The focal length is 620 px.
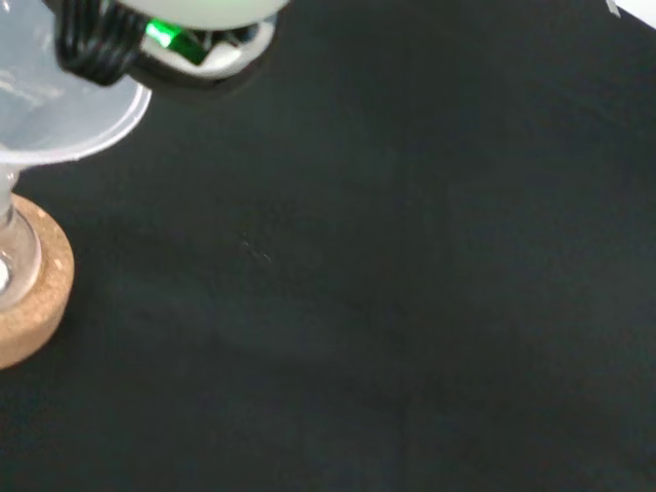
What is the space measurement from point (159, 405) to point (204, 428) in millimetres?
25

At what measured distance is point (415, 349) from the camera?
40.3 centimetres

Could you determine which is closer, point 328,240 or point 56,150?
point 56,150

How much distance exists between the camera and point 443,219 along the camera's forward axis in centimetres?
48.8

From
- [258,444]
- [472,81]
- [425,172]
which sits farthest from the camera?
[472,81]

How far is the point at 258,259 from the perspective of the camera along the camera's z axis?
387 millimetres

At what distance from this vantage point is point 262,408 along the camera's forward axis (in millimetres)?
334

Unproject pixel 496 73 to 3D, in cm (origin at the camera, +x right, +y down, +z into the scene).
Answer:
(17.3, -18.2, 65.8)

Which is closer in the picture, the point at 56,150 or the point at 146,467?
the point at 56,150

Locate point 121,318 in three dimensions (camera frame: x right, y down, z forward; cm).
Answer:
(-10.9, 3.7, 32.7)

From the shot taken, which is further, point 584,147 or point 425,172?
point 584,147

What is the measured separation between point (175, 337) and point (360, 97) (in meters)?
0.281

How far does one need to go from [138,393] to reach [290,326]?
96 millimetres

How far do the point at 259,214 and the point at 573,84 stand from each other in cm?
48.7

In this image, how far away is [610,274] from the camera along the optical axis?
1.800 feet

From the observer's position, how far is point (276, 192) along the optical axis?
0.425 metres

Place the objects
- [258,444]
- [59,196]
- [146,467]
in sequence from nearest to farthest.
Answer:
[146,467] → [258,444] → [59,196]

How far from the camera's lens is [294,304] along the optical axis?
1.247 feet

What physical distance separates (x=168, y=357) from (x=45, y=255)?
7.9 centimetres

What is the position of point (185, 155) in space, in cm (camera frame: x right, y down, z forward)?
(-9.4, -5.9, 40.6)

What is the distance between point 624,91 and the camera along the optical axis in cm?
78.1

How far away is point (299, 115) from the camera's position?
480 millimetres

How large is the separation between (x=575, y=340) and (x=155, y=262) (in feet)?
1.039
